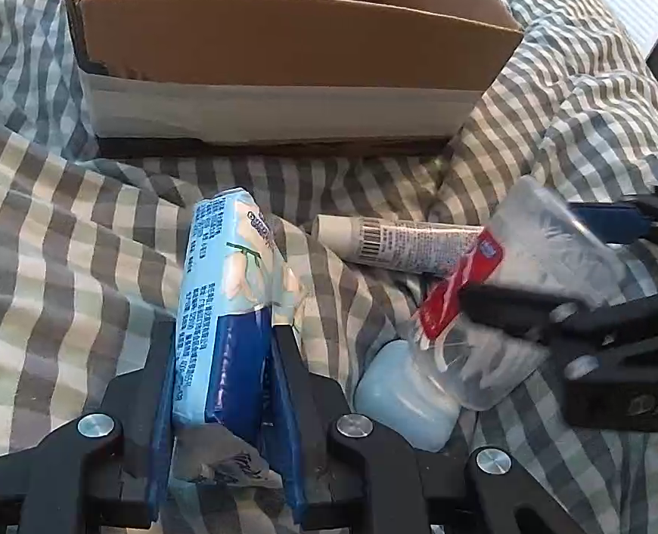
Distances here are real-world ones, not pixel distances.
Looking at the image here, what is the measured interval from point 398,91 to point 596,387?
0.169m

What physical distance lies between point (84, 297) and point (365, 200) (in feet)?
0.571

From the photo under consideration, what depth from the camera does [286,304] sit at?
13.4cm

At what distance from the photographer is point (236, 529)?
11.4cm

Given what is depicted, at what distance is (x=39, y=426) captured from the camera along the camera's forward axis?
8.8 cm

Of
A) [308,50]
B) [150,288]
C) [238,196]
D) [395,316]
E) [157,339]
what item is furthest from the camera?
[395,316]

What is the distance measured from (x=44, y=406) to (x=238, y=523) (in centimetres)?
6.3

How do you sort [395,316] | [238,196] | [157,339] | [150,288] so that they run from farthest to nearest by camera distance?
1. [395,316]
2. [150,288]
3. [238,196]
4. [157,339]

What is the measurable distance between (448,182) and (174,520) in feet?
0.741

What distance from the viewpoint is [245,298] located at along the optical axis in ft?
0.353

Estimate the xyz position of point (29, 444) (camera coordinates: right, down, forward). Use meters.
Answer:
(-0.064, 0.042, 0.083)

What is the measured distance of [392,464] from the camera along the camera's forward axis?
0.073 metres

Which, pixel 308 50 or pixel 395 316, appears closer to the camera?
pixel 308 50

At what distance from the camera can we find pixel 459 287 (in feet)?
0.614

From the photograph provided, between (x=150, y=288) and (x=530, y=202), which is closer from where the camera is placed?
(x=150, y=288)

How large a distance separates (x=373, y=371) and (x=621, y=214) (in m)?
0.135

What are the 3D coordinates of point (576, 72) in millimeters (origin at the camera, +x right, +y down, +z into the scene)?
(233, -161, 350)

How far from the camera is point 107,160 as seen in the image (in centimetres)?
20.2

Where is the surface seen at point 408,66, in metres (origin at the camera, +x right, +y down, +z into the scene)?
(0.042, -0.094, 0.208)

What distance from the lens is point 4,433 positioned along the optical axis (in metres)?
0.081

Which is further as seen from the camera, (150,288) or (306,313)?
(306,313)

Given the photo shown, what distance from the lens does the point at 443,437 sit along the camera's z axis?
176 millimetres

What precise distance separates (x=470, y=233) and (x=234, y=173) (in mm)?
130
